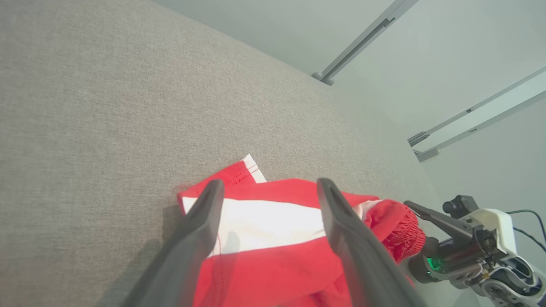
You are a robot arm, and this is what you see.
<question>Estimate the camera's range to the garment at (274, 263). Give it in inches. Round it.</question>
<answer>6 inches.</answer>
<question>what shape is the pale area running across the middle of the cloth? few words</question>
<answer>a wide band or stripe</answer>
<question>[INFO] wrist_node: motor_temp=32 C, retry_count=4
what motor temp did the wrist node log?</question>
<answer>The wrist node logged a motor temperature of 32 C.</answer>
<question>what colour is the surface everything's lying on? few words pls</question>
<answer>greyish beige</answer>
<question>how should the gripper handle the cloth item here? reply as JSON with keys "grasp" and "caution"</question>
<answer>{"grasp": "pinch a single edge or corner of the fabric and lift slowly", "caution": "it's soft and bunched up, so avoid dragging or snagging the folds"}</answer>
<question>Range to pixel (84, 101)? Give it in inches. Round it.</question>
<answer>Roughly 7 inches from the viewpoint.</answer>
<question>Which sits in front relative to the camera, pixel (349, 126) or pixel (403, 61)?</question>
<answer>Pixel (349, 126) is in front.</answer>
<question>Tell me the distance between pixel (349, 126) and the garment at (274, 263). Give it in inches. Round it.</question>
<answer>I get 14 inches.</answer>
